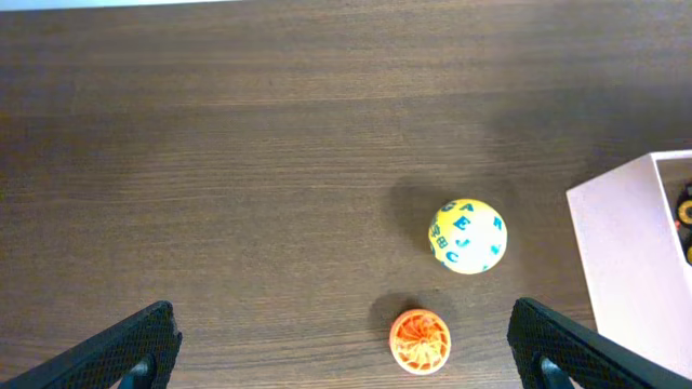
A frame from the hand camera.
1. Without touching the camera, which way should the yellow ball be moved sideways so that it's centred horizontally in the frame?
left
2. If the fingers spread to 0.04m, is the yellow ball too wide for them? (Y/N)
Y
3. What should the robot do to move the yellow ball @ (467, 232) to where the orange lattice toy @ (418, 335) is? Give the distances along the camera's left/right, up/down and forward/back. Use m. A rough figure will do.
left by 0.04m, down by 0.09m and forward by 0.01m
